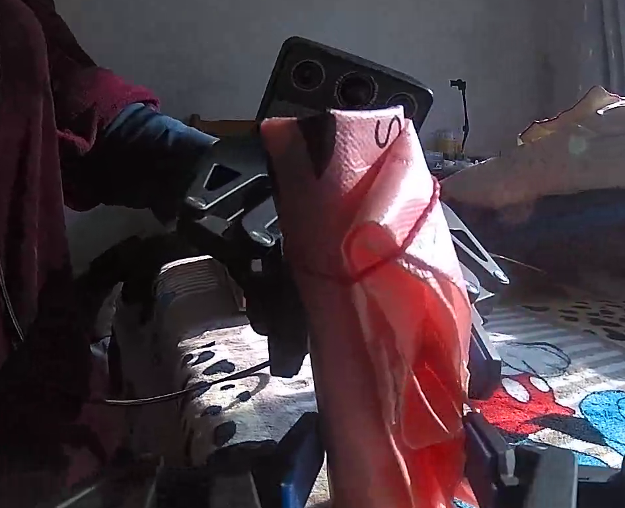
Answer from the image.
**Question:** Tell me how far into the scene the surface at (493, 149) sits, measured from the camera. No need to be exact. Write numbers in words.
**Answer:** Two hundred thirty-four centimetres

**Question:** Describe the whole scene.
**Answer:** A rolled pink item tied with a thin red band is held upright between dark gripper jaws in the foreground. Behind it is another dark gripper with a camera-like module on top, next to a person in a maroon sleeve. Sunlight falls across patterned fabric with spots, stripes and a colourful cartoon-style print, with a plain wall at the back.

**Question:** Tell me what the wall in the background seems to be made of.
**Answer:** It looks like a plain painted wall, probably plaster, though the material can't be confirmed from here.

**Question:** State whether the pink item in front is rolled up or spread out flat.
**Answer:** It is rolled up and tied with a thin red band.

